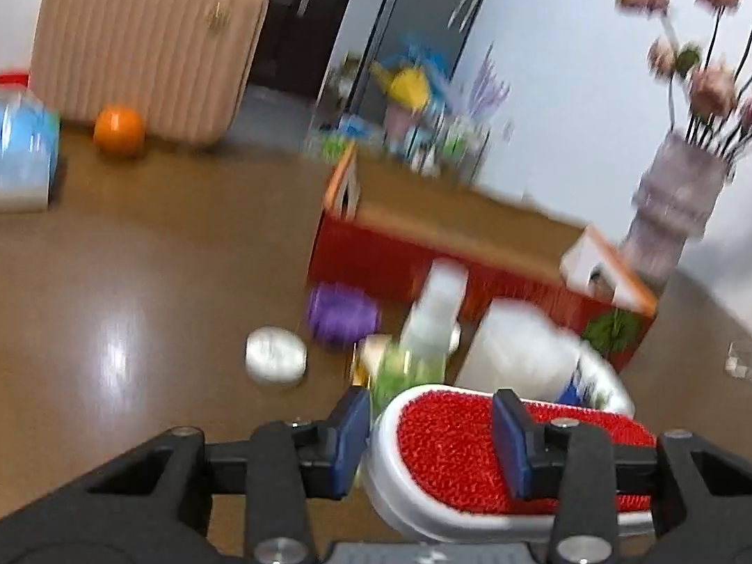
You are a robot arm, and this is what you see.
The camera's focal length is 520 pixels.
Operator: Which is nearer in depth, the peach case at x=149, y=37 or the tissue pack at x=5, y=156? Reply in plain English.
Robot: The tissue pack, by the look of it.
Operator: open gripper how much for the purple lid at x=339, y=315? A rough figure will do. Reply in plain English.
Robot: Maybe 6 centimeters.
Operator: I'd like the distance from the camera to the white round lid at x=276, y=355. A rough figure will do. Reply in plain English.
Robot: Around 33 centimeters.
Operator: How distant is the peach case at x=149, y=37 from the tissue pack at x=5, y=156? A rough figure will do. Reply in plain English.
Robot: 26 centimeters
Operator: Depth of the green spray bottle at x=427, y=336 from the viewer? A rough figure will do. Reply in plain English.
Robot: 25 centimeters or so.
